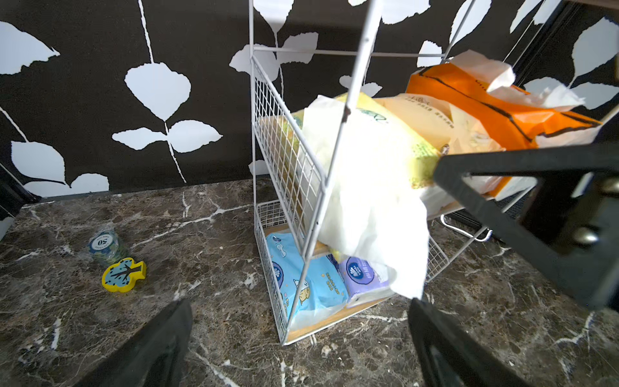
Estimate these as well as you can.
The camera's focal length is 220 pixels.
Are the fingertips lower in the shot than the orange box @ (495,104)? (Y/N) Y
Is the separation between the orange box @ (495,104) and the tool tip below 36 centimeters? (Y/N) Y
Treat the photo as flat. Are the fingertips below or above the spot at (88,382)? above
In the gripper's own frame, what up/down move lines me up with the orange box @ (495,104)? 6.1 centimeters up
